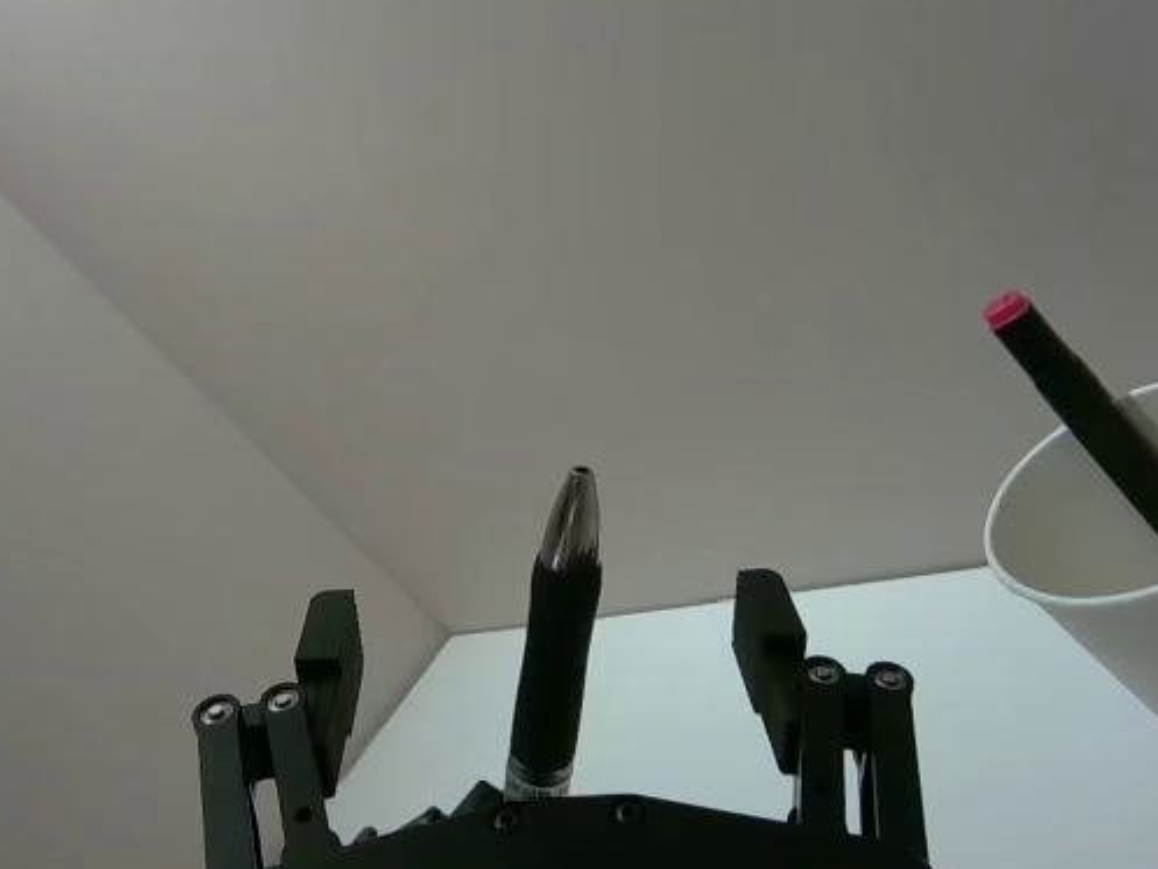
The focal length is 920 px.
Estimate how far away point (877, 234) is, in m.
0.366
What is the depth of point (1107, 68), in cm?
28.0
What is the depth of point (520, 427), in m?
0.605
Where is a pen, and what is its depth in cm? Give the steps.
Location: (558, 655)
Edges: (527, 629), (589, 637)
Apparent size = sqrt((589 - 527)^2 + (637 - 629)^2) = 63 px
Real size: about 1.0 cm
Distance from the camera = focal length * real size / apparent size = 920 * 1.0 / 63 = 14.6 cm
